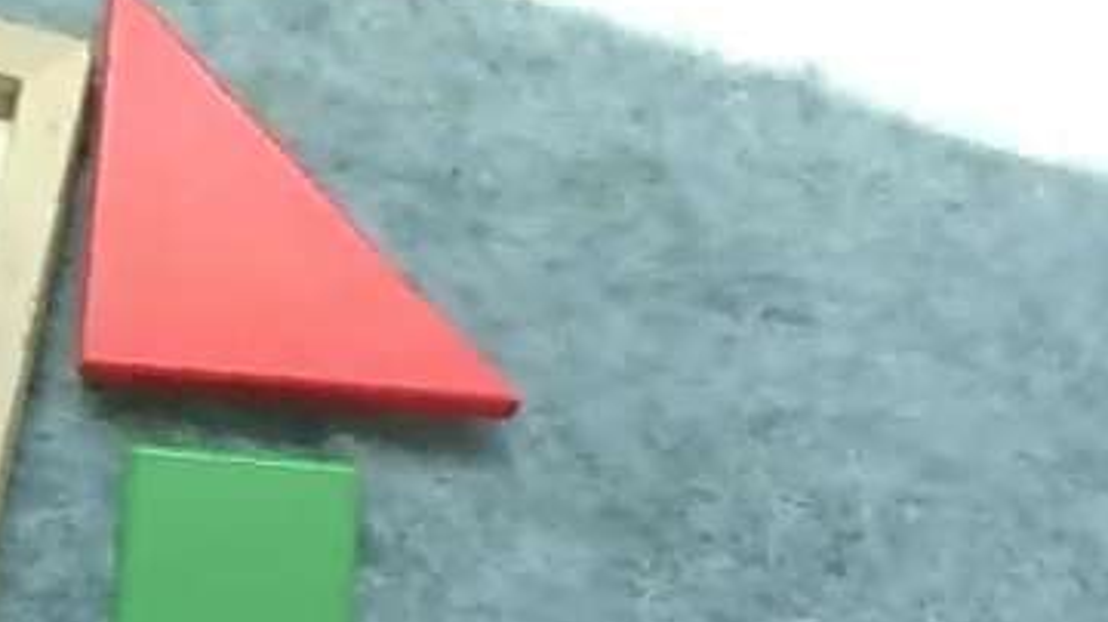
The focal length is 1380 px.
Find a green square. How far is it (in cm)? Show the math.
Location: (238, 543)
Edge pixels: (119, 564), (353, 577)
Apparent size = √((353 − 119)² + (577 − 564)²) = 234 px
Actual size ≈ 3.5 cm
Depth = focal length × actual size / apparent size = 1380 × 3.5 / 234 = 20.6 cm
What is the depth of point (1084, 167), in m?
0.258
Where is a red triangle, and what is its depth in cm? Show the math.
Location: (232, 281)
Edge pixels: (116, 384), (321, 188)
Apparent size = √((321 − 116)² + (384 − 188)²) = 284 px
Actual size ≈ 4.6 cm
Depth = focal length × actual size / apparent size = 1380 × 4.6 / 284 = 22.4 cm
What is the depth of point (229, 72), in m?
0.235
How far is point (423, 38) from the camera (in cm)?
24.1
